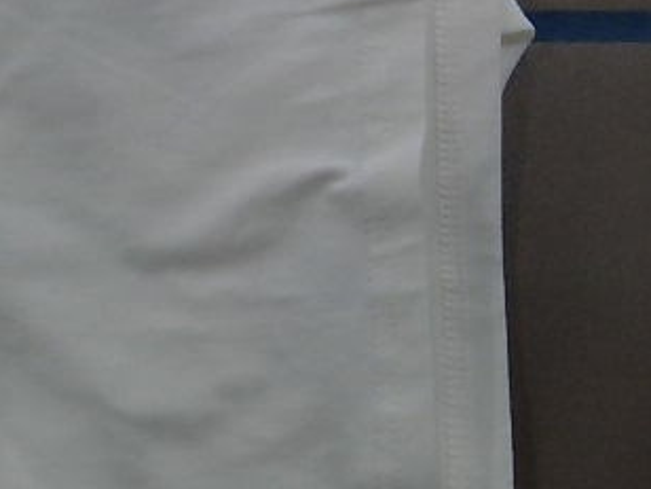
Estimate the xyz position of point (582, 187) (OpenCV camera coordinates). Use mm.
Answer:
(77, -17, 309)

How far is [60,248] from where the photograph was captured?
1.002 feet

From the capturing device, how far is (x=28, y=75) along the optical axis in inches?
12.46

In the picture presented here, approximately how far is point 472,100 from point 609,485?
0.121 meters

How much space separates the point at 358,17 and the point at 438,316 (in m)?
0.096

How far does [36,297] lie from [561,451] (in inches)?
6.56

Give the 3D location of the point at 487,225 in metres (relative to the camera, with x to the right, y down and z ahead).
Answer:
(0.048, -0.005, 0.303)

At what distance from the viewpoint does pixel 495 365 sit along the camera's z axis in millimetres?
297

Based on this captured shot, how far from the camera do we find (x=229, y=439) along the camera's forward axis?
294 millimetres

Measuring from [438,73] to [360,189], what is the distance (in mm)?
43

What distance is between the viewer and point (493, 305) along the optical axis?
0.299m

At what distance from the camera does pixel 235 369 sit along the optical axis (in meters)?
0.298

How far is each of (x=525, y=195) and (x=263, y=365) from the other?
0.311 ft

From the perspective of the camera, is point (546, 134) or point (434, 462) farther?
point (546, 134)

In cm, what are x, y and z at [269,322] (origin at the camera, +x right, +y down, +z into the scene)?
(-1.7, 2.4, 30.0)

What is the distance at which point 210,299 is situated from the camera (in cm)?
30.2

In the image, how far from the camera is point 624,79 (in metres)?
0.315

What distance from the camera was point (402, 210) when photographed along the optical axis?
11.96 inches

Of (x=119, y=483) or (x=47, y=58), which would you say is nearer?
(x=119, y=483)

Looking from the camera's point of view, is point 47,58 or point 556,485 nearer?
point 556,485

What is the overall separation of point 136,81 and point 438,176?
100 mm
